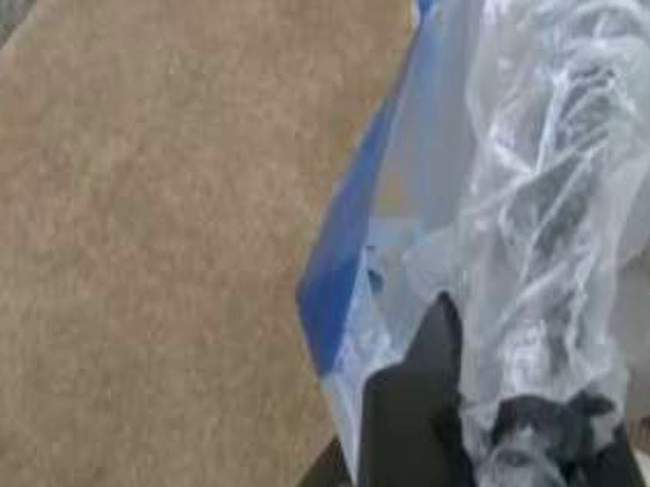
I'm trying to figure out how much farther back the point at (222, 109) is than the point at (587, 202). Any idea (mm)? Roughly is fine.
approx. 559mm

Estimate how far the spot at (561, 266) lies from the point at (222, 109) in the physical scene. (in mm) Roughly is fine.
approx. 579mm

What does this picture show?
A blurry close-up shows crinkled clear plastic and a blue-edged plastic item beside black parts, over a plain brown surface.

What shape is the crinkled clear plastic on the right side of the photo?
It is long and narrow, with many wrinkles.

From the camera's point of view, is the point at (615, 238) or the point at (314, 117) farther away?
the point at (314, 117)

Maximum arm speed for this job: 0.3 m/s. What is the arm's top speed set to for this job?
0.3 m/s

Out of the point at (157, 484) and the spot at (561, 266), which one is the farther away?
the point at (157, 484)

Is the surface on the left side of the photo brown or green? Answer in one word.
Brown

